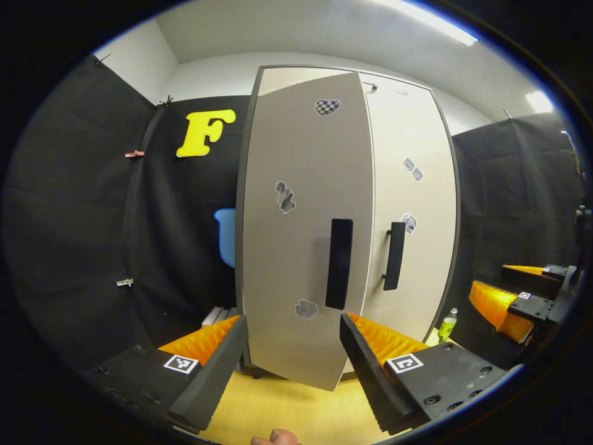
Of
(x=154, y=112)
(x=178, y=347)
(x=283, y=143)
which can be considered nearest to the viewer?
(x=178, y=347)

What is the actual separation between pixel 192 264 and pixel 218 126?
32.15 inches

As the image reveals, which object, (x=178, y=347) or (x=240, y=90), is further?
(x=240, y=90)

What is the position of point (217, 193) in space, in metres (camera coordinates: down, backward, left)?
(-0.156, -0.877, 0.374)

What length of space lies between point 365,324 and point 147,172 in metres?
1.11

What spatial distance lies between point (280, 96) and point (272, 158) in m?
0.19

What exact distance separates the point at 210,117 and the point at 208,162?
0.32 meters

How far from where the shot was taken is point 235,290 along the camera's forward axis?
0.90 metres

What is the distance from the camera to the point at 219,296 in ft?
2.89

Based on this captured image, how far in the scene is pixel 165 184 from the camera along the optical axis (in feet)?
2.68

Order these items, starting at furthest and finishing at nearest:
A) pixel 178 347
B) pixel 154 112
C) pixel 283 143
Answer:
pixel 154 112 → pixel 283 143 → pixel 178 347

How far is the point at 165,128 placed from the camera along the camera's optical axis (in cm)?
81.1

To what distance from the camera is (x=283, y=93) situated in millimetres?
363

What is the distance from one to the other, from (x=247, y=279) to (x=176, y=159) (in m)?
0.84

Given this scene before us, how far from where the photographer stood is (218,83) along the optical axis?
0.86 metres

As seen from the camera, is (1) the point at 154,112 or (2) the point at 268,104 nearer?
(2) the point at 268,104

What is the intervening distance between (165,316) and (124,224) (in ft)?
1.93

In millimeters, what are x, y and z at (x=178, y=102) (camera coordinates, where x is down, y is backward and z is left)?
(-830, -824, 714)

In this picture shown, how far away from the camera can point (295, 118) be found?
34.9 cm

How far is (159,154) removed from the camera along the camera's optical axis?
0.80m

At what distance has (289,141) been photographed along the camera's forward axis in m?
0.35

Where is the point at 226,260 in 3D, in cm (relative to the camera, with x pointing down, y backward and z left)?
(20.8, -89.6, 33.9)

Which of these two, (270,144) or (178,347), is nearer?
(178,347)
